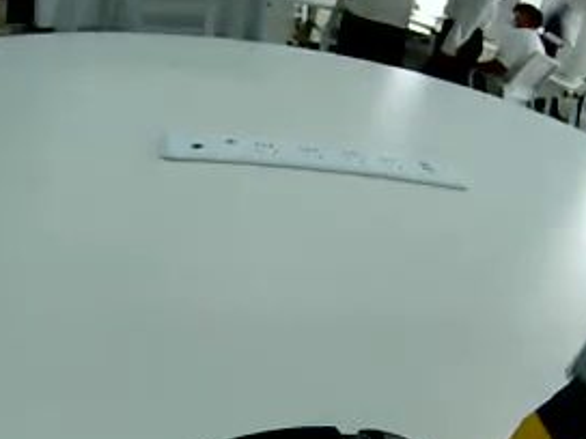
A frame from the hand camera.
### Estimate the camera's range to the surface at (322, 44). Use cm.
332.7 cm.

### Estimate the camera's range to the surface at (447, 362). Use cm.
22.7 cm.

### Estimate the camera's range to the surface at (214, 328). Use cm.
21.7 cm.

### Estimate the camera's range to the surface at (89, 362). Use cm.
18.3 cm.

### Estimate the camera's range to the surface at (567, 18). Use cm.
385.9 cm.

